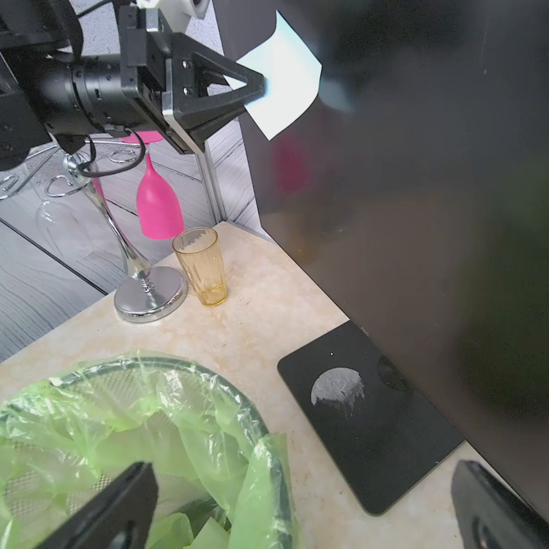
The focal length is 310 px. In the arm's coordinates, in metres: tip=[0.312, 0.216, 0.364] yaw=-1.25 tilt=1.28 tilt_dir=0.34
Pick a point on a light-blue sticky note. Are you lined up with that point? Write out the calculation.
Light-blue sticky note: at (282, 60)
Where the gripper would land if it went straight down: below the image
Gap right in the image ≈ -0.020 m
Gap up in the image ≈ 0.267 m
Image right, in the arm's axes = (cos(yaw), sin(yaw)) = (cos(-1.25), sin(-1.25)) = (0.315, -0.949)
Image up, in the arm's axes = (-sin(yaw), cos(yaw)) = (0.949, 0.315)
Move = gap right * image right + gap up * image up = -0.020 * (0.315, -0.949) + 0.267 * (0.949, 0.315) = (0.247, 0.103) m
Target = tip + move = (0.312, 0.216) + (0.247, 0.103) = (0.559, 0.319) m
Length of the move = sqrt(0.247^2 + 0.103^2) = 0.268 m
Lined up (within 0.02 m)? 0.268 >= 0.02, so no
